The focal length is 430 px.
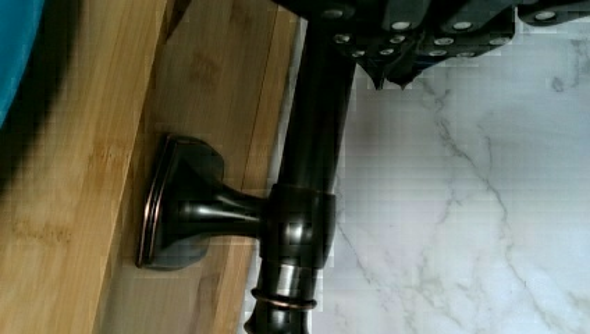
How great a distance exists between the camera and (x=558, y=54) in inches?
13.06

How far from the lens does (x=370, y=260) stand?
34.7 centimetres

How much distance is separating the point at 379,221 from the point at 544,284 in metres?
0.13

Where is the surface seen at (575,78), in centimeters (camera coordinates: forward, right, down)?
(32.7, 20.8, -6.4)

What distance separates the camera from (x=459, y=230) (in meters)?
0.33

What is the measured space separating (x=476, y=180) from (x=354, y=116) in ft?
0.36

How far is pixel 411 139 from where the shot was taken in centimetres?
35.1

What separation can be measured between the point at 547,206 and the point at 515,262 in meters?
0.05

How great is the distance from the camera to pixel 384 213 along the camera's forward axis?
349 mm

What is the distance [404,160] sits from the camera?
0.35m

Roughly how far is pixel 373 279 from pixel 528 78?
19.8 centimetres

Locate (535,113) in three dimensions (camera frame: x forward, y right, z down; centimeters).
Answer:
(33.1, 17.9, -3.8)

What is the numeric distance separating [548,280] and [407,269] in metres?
0.10

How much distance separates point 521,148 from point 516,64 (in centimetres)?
6.6

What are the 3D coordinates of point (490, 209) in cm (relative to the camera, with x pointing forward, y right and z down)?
(32.9, 14.4, 3.6)

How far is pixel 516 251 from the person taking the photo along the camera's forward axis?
32.2cm

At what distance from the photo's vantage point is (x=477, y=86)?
0.34 metres

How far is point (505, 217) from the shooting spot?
326mm
